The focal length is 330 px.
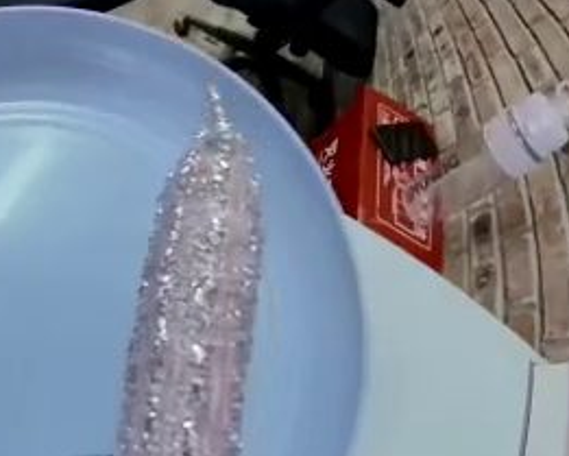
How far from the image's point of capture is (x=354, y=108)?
0.727 m

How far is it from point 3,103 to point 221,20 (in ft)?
5.528

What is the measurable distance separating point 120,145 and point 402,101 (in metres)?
0.995

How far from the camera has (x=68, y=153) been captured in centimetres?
12.5

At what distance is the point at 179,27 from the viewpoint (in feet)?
4.294

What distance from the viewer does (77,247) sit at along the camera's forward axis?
11.7 centimetres

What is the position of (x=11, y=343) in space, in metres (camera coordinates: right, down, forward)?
(-0.099, 0.041, 0.088)

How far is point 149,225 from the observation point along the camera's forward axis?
0.440ft

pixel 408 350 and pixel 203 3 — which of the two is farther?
pixel 203 3

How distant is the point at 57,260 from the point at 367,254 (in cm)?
15.7

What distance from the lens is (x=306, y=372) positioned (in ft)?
0.406

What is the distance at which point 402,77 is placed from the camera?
1.029 metres

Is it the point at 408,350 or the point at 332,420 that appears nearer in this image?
the point at 332,420

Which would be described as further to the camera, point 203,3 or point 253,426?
point 203,3

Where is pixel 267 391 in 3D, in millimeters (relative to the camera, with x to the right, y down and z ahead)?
(-4, 64, 123)

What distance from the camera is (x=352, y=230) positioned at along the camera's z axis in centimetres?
19.2

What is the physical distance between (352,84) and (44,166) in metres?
1.374
